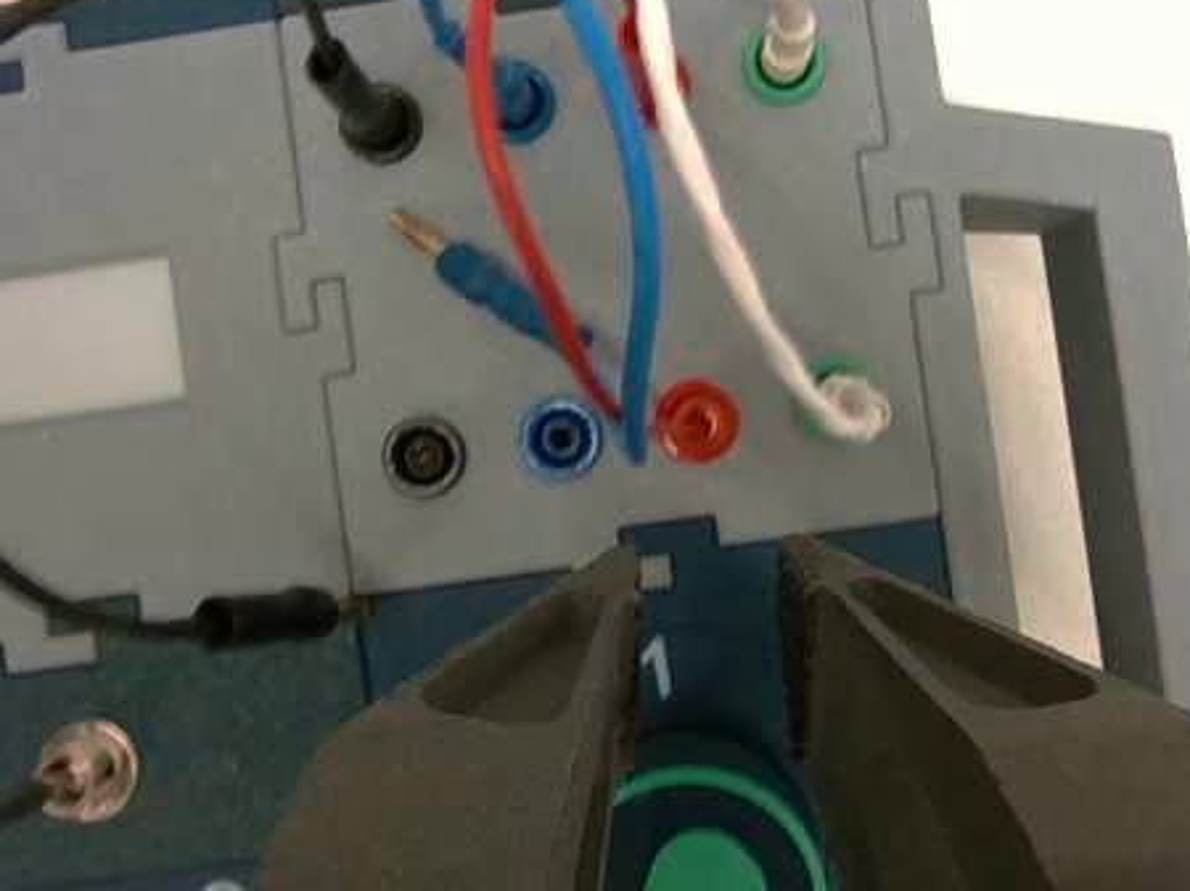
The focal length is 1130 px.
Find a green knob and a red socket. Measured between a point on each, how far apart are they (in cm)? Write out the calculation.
Green knob: pixel (696, 887), depth: about 16.5 cm
Red socket: pixel (696, 419), depth: about 18.5 cm
Gap across the image: about 6.8 cm
Depth gap = 18.5 - 16.5 = 2.0 cm
Straight-line distance = sqrt(gap across the image^2 + depth gap^2) = sqrt(6.8^2 + 2.0^2) = 7.1 cm
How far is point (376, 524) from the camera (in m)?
0.19
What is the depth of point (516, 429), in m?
0.19
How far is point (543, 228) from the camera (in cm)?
18.7
